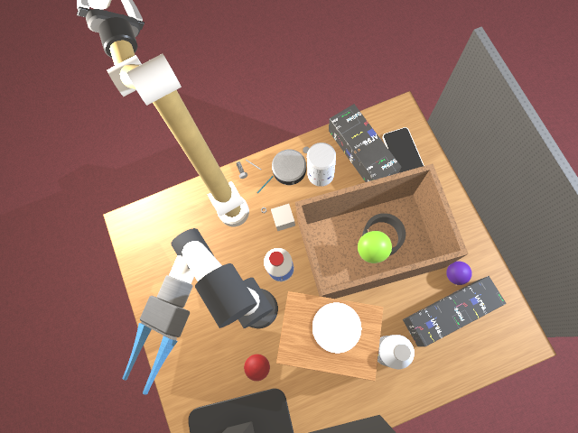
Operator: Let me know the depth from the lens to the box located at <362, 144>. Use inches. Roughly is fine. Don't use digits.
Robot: forty-three inches
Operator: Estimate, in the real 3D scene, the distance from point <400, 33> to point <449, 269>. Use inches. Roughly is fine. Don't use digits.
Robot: fifty-nine inches
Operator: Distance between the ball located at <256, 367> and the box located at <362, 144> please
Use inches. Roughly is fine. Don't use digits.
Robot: twenty-two inches
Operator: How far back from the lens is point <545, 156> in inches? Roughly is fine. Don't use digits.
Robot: thirty-nine inches
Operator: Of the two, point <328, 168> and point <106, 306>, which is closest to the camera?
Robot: point <328, 168>
